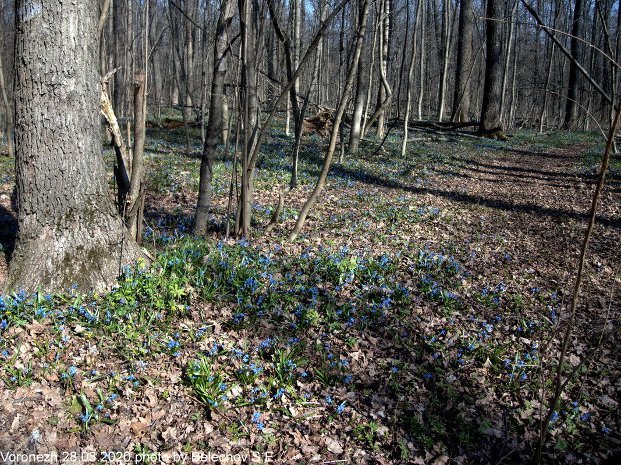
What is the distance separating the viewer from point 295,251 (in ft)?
17.5

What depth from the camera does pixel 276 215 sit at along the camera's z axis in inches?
223

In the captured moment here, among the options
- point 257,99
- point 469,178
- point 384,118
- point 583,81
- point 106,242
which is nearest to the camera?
point 106,242

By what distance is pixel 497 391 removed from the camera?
3.33 m

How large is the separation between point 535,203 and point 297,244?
6397mm

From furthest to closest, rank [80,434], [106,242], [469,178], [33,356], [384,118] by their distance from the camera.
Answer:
[384,118] → [469,178] → [106,242] → [33,356] → [80,434]

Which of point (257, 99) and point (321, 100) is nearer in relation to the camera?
point (257, 99)

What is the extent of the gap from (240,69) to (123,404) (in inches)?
164

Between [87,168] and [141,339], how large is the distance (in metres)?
1.72

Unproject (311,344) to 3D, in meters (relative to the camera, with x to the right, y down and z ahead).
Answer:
(0.01, 1.13, 3.64)

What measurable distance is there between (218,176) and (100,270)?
5033 mm

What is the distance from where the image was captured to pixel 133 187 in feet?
13.6

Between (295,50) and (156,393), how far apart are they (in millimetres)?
11585

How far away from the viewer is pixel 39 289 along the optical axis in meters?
3.32

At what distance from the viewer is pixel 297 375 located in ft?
10.8

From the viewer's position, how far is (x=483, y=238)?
652 cm

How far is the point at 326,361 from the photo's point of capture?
3.46m

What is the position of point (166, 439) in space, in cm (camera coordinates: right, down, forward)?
(-103, 148, 257)

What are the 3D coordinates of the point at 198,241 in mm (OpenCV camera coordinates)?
(-1532, 124, 4938)

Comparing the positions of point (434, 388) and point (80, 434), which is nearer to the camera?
point (80, 434)

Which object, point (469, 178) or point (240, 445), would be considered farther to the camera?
point (469, 178)

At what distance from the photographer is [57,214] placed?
3387 millimetres

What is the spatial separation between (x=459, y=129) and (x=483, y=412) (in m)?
20.1
